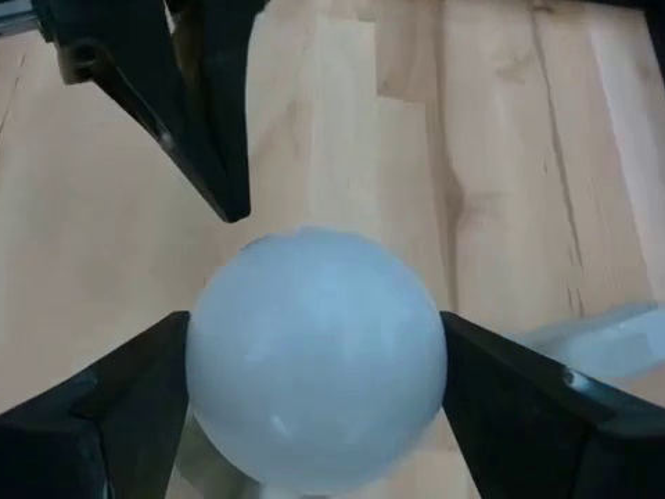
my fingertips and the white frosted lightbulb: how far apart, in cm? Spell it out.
two centimetres
